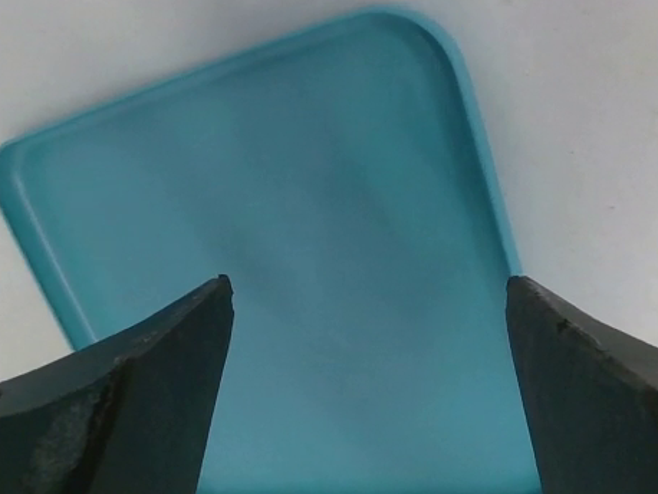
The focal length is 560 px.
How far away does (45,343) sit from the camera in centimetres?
27.1

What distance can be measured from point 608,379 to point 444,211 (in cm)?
9.3

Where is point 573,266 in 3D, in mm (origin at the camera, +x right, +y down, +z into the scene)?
(73, 6, 163)

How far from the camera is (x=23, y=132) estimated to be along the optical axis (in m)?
0.217

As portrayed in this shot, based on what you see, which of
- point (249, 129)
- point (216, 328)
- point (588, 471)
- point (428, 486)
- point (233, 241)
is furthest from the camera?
point (428, 486)

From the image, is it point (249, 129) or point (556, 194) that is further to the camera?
point (249, 129)

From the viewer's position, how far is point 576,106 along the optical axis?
0.143 m

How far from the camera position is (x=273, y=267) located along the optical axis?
0.203 metres

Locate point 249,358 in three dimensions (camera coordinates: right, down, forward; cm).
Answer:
(-3.1, 4.4, 22.8)

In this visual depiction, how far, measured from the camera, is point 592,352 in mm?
90

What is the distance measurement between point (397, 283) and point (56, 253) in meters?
0.144

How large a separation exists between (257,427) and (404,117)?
151mm

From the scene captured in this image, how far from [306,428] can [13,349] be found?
5.97 inches

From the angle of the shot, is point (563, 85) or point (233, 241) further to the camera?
point (233, 241)

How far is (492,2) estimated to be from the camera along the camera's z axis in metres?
0.139

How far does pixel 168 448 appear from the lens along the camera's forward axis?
0.108 metres

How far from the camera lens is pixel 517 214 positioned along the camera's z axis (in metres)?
0.162

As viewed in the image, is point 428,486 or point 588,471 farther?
point 428,486

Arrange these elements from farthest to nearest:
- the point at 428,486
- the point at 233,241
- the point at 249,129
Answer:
the point at 428,486 → the point at 233,241 → the point at 249,129

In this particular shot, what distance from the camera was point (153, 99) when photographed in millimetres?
189

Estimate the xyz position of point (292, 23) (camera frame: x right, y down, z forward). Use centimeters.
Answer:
(-1.1, -6.5, 16.1)

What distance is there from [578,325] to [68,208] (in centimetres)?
19.6

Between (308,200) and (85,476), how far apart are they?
0.119 metres
